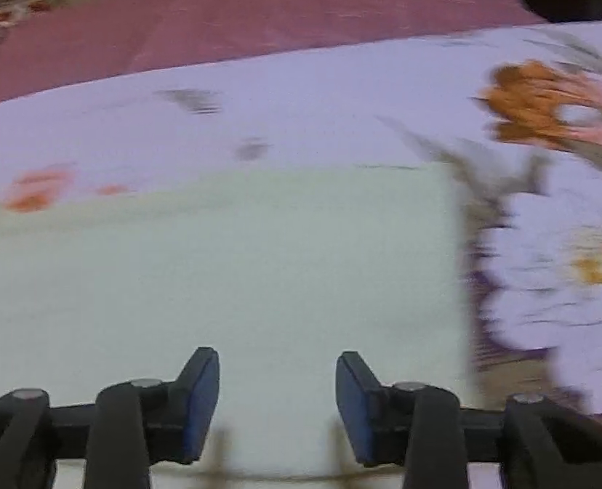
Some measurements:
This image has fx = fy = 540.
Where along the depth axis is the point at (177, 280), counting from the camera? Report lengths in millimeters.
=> 257 mm.
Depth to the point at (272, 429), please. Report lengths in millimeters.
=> 190 mm.
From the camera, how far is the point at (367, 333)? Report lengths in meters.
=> 0.215 m.
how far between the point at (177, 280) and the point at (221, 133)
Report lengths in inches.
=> 5.3 in.
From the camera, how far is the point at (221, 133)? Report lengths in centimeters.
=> 35.6 cm.
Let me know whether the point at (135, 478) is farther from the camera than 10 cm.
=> No.
